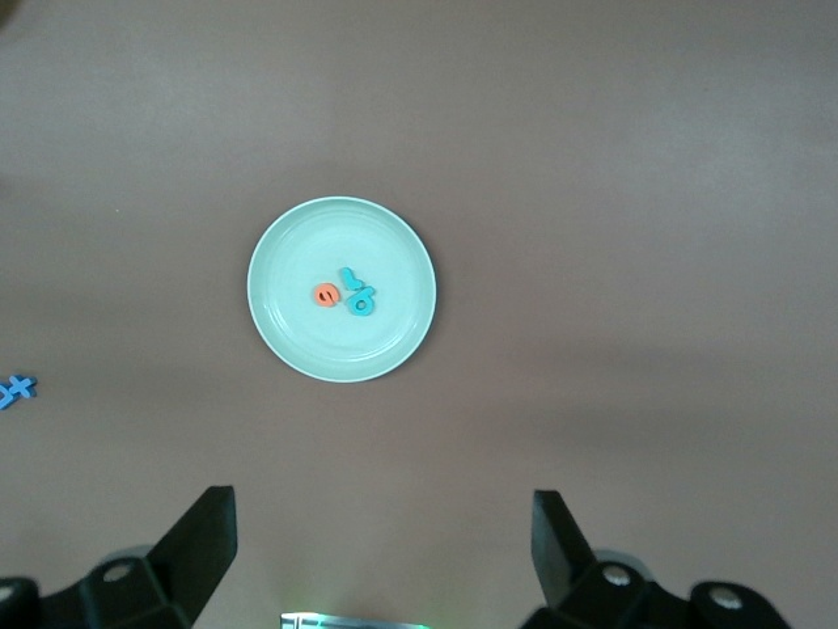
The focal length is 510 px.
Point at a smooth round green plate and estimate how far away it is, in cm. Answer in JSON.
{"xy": [282, 326], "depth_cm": 55.5}
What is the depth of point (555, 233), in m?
0.541
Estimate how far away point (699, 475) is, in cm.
59.7
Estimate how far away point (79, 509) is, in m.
0.622
